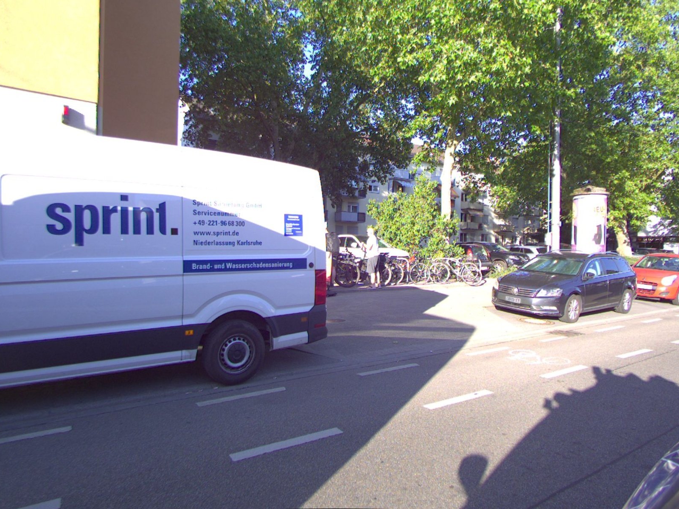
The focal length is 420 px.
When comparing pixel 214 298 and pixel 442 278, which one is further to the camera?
pixel 442 278

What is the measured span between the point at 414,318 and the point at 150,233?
5.60 metres

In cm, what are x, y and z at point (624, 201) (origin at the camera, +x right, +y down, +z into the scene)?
(1563, -282, 2325)

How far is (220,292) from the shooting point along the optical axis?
180 inches

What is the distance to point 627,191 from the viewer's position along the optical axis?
2392 centimetres

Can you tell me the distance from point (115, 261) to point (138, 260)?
20 centimetres

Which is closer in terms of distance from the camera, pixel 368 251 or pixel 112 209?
pixel 112 209

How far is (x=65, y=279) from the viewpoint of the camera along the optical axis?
382cm

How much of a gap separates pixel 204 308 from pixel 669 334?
27.3 feet

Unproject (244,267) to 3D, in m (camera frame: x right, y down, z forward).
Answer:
(-1.07, 0.14, 4.70)

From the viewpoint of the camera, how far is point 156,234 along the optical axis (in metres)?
4.27

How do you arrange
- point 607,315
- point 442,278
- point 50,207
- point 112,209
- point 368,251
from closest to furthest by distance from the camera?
point 50,207 < point 112,209 < point 607,315 < point 368,251 < point 442,278

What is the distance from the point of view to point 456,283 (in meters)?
13.9

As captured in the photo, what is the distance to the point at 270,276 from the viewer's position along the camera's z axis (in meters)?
4.92

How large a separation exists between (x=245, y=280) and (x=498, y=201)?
52.6 meters

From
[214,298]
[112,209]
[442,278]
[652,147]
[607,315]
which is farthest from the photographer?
[652,147]

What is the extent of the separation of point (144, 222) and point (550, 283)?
813 centimetres

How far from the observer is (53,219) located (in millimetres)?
3793

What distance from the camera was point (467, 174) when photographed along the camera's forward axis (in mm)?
27717

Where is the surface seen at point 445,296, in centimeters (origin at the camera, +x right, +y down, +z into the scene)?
(284, 109, 1133)

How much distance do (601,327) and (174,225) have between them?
8360 mm

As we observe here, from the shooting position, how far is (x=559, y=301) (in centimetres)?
888

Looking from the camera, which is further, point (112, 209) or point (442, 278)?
point (442, 278)
